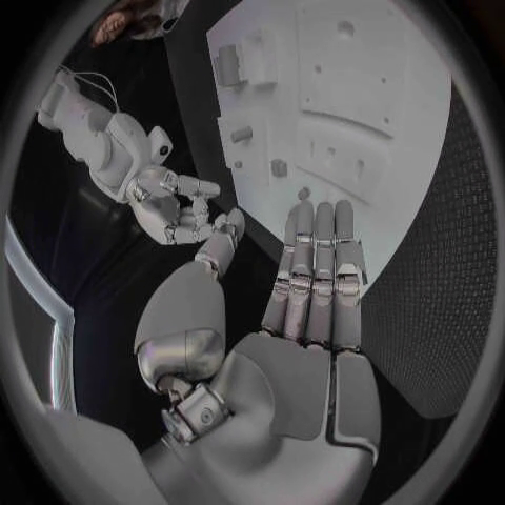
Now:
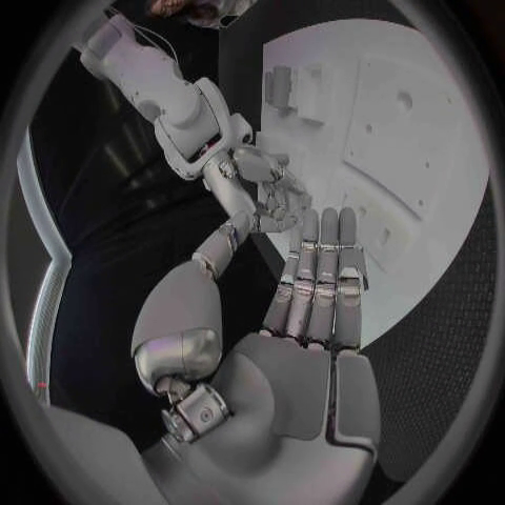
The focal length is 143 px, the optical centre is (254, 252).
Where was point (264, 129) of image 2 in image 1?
[224, 112]
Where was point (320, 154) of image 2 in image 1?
[279, 113]
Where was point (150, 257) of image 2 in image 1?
[147, 279]
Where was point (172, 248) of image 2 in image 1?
[165, 263]
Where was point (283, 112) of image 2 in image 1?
[237, 88]
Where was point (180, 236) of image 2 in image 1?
[171, 248]
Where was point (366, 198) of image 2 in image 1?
[332, 137]
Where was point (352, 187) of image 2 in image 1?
[317, 132]
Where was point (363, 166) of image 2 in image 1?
[321, 107]
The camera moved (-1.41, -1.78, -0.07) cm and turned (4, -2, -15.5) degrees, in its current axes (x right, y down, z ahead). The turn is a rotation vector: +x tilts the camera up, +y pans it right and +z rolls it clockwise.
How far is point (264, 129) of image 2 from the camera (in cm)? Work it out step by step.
In image 1: (224, 112)
Lens distortion: too large to triangulate
Depth by eye ≈ 27.1 cm
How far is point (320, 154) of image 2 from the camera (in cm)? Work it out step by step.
In image 1: (279, 113)
Lens distortion: too large to triangulate
Depth by eye ≈ 17.7 cm
